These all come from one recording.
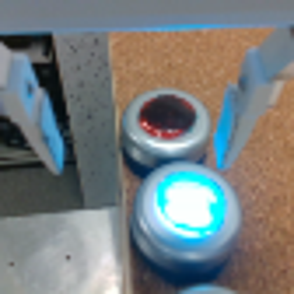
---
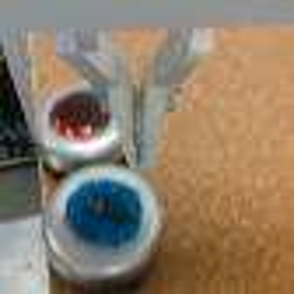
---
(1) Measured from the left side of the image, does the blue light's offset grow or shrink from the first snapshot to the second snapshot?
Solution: shrink
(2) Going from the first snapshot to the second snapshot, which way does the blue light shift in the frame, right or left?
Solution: left
